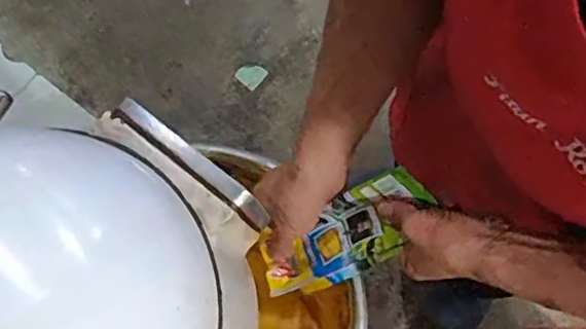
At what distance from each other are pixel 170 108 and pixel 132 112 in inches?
46.62

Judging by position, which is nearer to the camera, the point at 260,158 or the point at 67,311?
the point at 67,311

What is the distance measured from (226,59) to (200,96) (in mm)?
123

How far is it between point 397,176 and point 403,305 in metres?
0.910

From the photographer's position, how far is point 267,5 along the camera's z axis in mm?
1594

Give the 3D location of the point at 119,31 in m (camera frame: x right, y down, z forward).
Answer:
(-0.470, -0.361, 1.578)

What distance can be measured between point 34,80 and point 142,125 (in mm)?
1108

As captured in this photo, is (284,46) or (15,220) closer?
(15,220)

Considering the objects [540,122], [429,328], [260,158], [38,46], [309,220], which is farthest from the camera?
[38,46]

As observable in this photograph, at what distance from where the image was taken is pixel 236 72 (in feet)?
5.052

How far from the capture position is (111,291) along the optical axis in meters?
0.258

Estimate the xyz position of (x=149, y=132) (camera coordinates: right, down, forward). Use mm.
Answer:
(-92, -21, 372)

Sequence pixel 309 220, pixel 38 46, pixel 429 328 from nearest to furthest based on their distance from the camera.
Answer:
pixel 309 220
pixel 429 328
pixel 38 46

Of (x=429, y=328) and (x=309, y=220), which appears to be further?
(x=429, y=328)

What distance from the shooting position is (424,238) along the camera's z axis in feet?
1.670

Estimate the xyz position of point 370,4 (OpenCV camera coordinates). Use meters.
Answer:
(0.061, -0.125, 0.456)

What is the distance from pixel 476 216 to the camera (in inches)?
21.11

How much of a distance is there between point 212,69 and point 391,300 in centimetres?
75.3

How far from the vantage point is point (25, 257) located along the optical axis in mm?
250

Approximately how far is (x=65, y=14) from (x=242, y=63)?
510 mm

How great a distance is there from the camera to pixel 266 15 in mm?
1581

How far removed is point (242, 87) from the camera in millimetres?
1543

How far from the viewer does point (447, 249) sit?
19.51 inches
